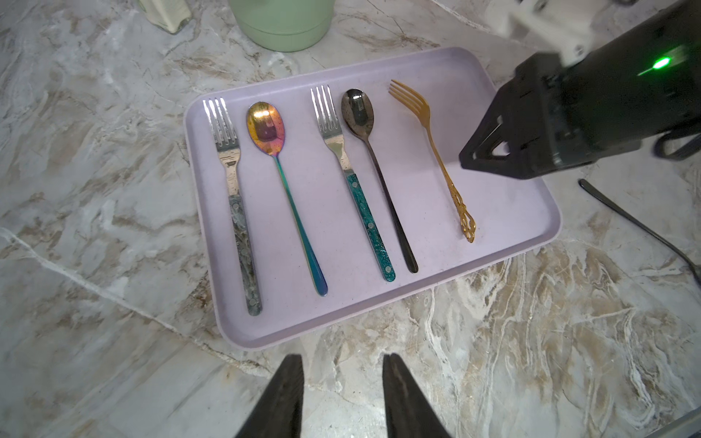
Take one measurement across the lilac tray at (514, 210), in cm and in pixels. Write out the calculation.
True span ≈ 26.9 cm
Edges: (319, 71), (399, 298)
Apparent span = √((399 - 319)² + (298 - 71)²) = 241 px
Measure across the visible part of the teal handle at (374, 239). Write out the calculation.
True span ≈ 11.5 cm
Edges: (349, 174), (391, 281)
Apparent span = √((391 - 349)² + (281 - 174)²) = 115 px
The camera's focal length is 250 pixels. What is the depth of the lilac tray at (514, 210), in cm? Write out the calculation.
Depth = focal length × true span / apparent span = 250 × 26.9 / 241 = 27.9 cm
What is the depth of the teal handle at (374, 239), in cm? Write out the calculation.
Depth = focal length × true span / apparent span = 250 × 11.5 / 115 = 25.0 cm
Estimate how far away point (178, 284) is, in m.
0.235
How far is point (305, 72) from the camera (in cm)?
31.6
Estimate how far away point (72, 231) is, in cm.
23.8
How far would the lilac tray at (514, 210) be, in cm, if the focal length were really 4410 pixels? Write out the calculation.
Depth = focal length × true span / apparent span = 4410 × 26.9 / 241 = 492.2 cm
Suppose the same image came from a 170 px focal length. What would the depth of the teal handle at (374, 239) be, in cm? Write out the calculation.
Depth = focal length × true span / apparent span = 170 × 11.5 / 115 = 17.0 cm
